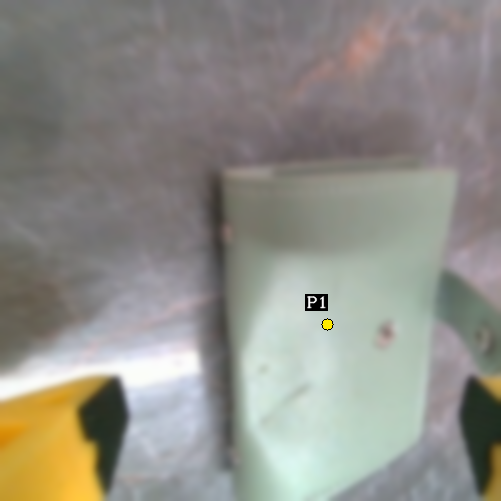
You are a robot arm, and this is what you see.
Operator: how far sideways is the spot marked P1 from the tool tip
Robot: 1.0 cm to the right
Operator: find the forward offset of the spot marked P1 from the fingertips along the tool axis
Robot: about 3.4 cm
